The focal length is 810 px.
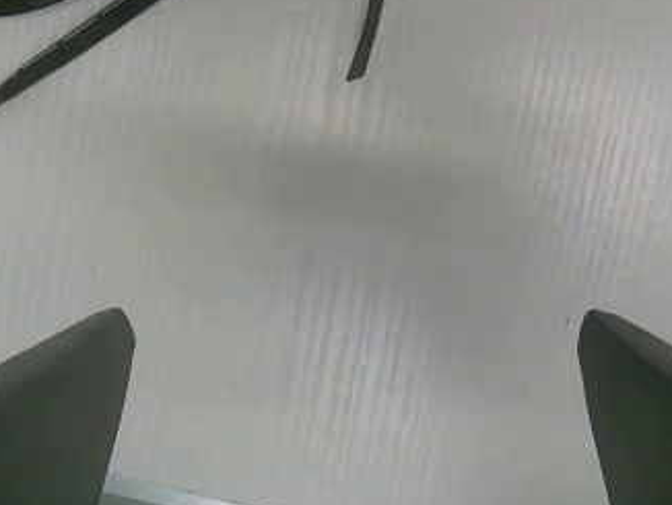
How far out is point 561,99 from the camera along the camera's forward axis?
0.239 m

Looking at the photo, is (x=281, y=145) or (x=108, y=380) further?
(x=281, y=145)

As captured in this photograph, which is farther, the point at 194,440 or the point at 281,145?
the point at 194,440

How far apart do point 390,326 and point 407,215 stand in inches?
1.43

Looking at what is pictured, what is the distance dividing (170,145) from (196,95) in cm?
1.8

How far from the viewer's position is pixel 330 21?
9.54 inches

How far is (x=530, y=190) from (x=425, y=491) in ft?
0.347

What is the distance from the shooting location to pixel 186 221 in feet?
0.849

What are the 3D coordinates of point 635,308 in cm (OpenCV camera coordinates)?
(9.4, 1.7, 24.7)

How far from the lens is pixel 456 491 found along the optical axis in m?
0.266

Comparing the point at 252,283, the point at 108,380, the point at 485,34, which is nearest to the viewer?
the point at 108,380

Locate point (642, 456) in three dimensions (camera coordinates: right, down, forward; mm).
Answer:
(45, 30, 116)

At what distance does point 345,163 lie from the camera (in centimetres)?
25.0

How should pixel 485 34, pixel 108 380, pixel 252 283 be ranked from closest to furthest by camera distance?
pixel 108 380 → pixel 485 34 → pixel 252 283

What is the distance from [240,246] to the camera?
0.258 metres

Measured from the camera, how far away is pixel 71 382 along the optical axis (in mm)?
122

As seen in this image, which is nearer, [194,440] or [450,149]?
[450,149]

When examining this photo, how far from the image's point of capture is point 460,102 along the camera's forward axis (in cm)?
24.2

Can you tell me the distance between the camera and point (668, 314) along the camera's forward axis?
24.6cm

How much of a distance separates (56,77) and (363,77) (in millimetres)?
98

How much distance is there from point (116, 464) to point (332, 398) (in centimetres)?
8.0

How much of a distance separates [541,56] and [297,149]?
0.079m

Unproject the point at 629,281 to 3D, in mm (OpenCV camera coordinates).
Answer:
(92, 8, 246)
